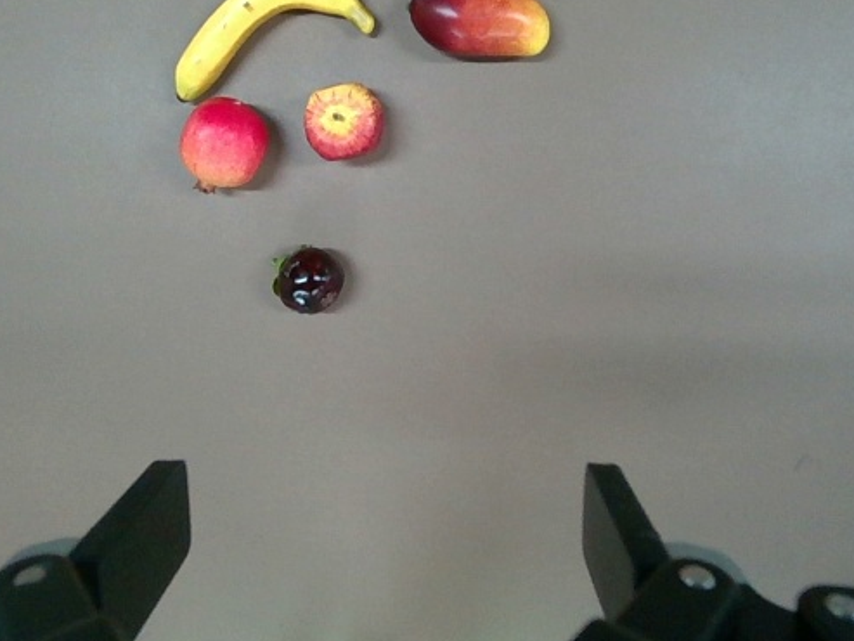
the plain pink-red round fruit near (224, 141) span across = 7.3 cm
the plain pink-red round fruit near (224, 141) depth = 56.9 cm
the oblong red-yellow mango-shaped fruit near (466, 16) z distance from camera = 55.8 cm
